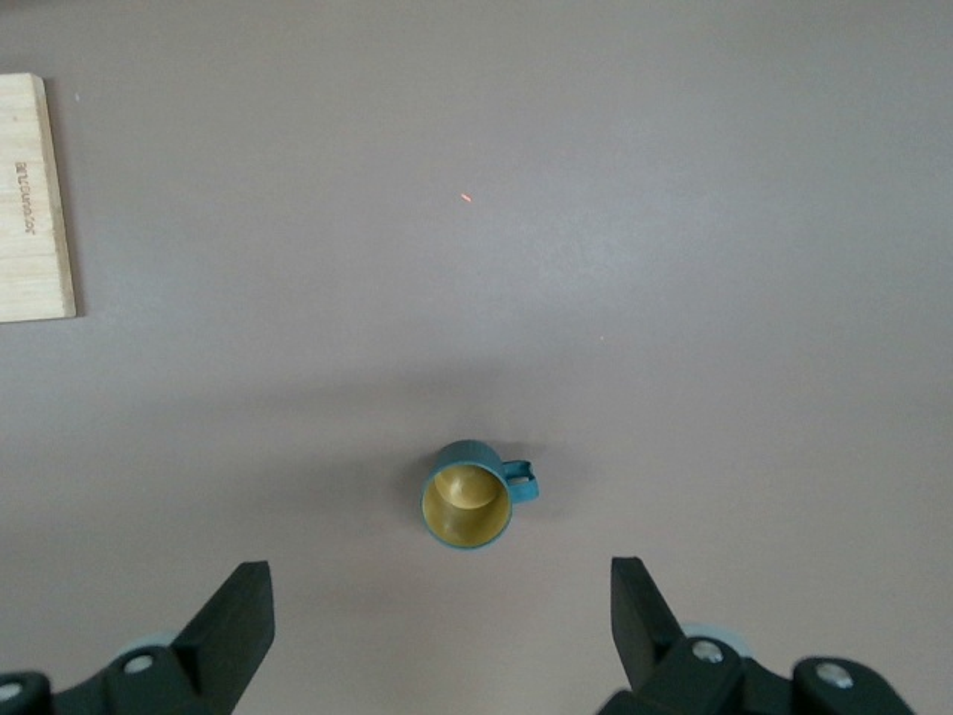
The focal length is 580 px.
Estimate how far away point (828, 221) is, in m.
0.57
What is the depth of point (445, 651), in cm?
62.1
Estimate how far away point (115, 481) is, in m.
0.61
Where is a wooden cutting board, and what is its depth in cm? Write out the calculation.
Pixel: (33, 194)
Endpoints: (38, 76), (38, 319)
Size in pixels = 319 - 76 = 243 px
Physical size ≈ 24.0 cm
Depth = focal length × physical size / size in pixels = 580 × 24.0 / 243 = 57.3 cm
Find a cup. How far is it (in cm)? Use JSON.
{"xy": [469, 499], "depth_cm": 59.9}
